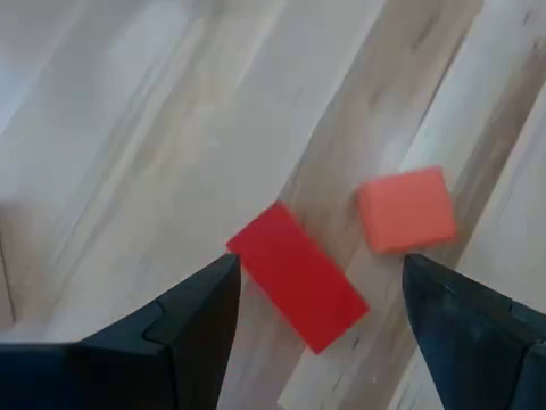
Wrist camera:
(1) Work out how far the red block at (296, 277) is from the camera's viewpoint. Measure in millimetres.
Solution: 152mm
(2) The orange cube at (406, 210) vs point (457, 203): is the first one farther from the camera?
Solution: no
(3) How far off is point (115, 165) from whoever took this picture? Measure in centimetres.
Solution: 18.2cm
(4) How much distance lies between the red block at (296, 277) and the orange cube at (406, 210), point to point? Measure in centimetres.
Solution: 5.2cm
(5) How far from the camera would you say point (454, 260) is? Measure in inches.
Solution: 6.5in
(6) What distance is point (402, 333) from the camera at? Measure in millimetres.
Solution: 163mm
